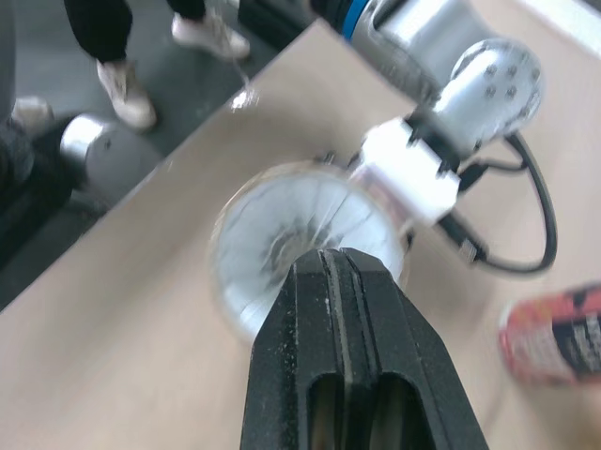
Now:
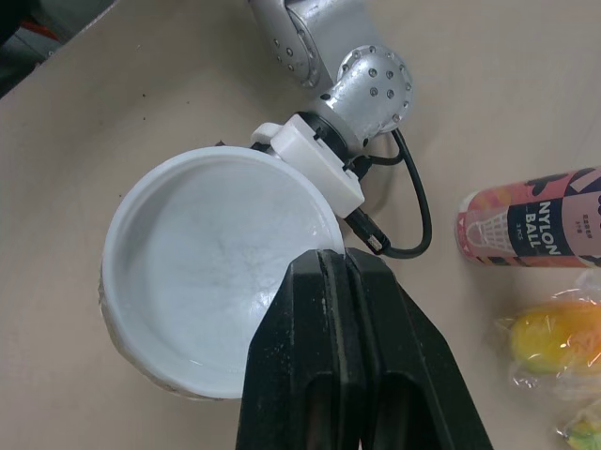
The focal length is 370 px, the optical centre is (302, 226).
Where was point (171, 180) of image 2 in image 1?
moved
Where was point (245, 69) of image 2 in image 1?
hidden
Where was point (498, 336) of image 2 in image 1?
out of view
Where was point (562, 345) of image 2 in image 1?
out of view
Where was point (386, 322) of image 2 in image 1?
on the gripper
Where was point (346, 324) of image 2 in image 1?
on the gripper
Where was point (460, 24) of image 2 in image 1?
hidden
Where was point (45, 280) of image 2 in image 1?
out of view
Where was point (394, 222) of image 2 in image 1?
hidden
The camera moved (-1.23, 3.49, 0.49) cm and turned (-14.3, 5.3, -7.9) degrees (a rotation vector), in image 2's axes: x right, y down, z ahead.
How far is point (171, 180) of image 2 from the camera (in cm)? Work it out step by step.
Match in image 1: it moved, so can't triangulate
Estimated depth ~ 9.8 cm
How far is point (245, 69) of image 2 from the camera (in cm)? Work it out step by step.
Match in image 1: hidden, so can't triangulate
Estimated depth ~ 26.3 cm
